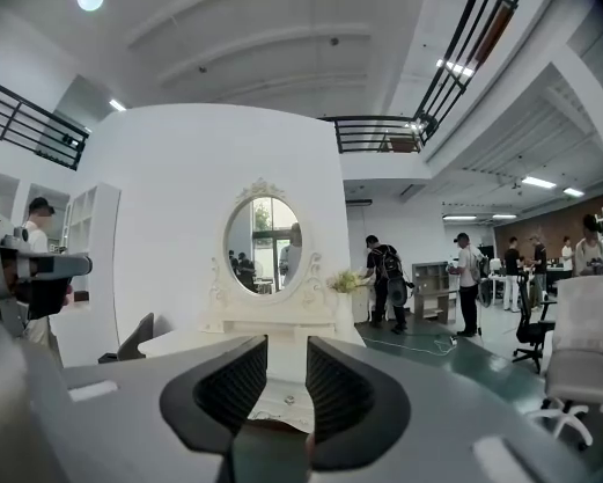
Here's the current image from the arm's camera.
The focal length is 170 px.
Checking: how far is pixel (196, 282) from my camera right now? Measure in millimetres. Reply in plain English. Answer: From the viewpoint of this photo, pixel (196, 282) is 1020 mm away.
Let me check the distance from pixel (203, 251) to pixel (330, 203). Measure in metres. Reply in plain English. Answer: The direct distance between pixel (203, 251) and pixel (330, 203) works out to 0.871 m.
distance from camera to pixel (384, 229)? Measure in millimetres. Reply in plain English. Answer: From the viewpoint of this photo, pixel (384, 229) is 3681 mm away.
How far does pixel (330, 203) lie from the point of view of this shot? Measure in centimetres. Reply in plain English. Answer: Pixel (330, 203) sits 105.7 cm from the camera.
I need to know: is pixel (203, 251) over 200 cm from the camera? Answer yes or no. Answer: No.
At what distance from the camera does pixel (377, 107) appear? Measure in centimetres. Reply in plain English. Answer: Pixel (377, 107) has a depth from the camera of 369.8 cm.
